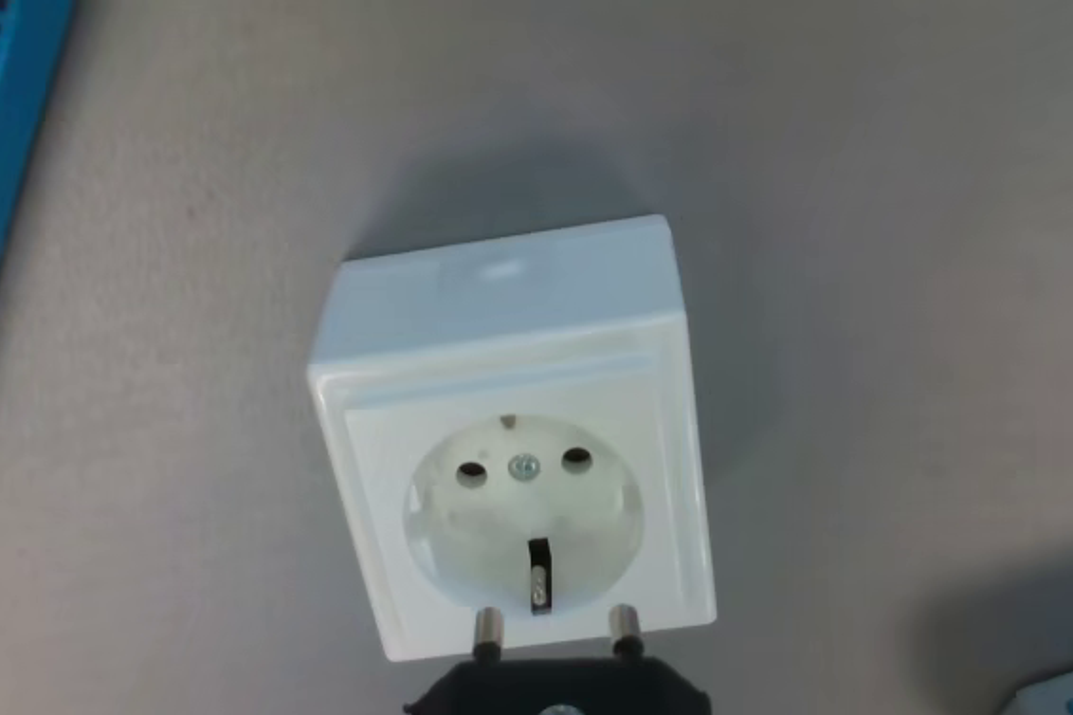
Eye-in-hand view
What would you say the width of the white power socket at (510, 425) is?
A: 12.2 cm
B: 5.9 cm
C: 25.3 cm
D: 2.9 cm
B
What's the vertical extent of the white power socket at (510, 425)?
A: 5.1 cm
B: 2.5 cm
A
